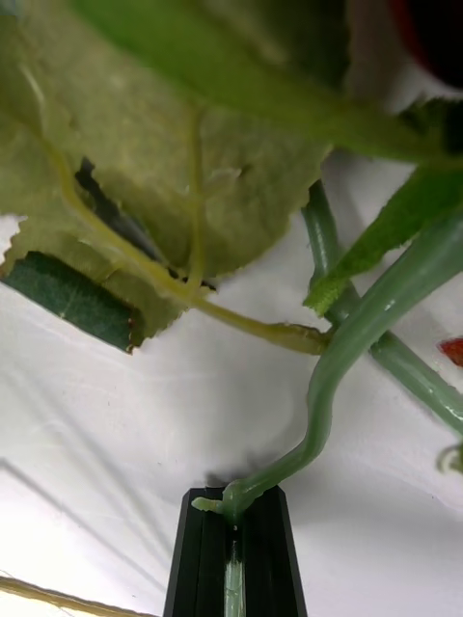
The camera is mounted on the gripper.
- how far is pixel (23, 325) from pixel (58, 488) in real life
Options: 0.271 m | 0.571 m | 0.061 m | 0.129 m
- 0.061 m
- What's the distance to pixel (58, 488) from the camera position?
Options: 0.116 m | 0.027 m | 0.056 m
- 0.116 m
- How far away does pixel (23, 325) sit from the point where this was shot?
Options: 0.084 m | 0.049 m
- 0.084 m
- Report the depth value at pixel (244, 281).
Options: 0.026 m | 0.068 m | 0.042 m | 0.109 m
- 0.068 m
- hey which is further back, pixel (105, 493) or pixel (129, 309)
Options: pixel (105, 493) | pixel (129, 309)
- pixel (105, 493)
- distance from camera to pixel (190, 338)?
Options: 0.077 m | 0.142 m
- 0.077 m
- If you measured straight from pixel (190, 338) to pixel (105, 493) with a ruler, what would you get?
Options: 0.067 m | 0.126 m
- 0.067 m
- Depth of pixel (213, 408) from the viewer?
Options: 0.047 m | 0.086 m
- 0.086 m
